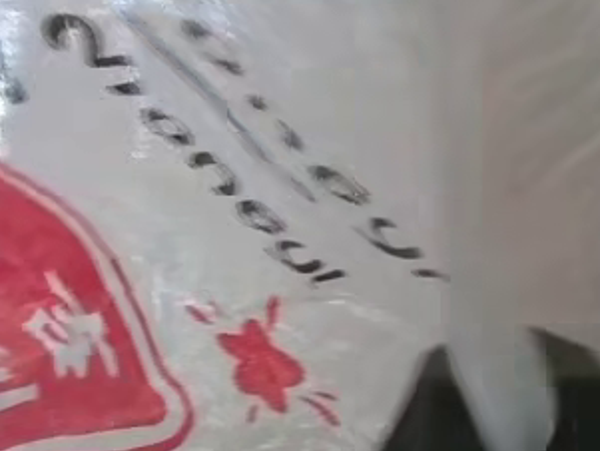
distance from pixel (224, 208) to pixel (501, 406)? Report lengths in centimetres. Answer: 10.8
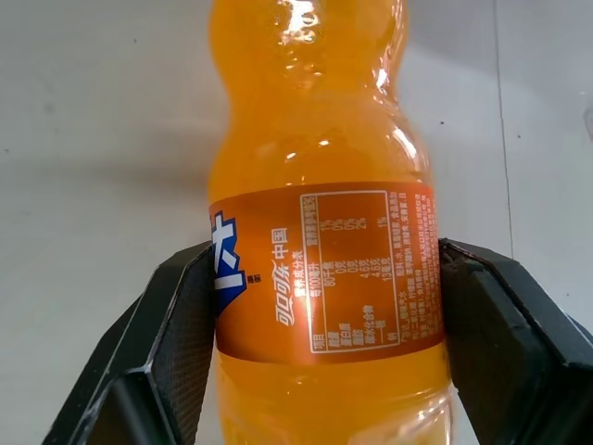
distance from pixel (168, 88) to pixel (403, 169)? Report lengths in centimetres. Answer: 7.5
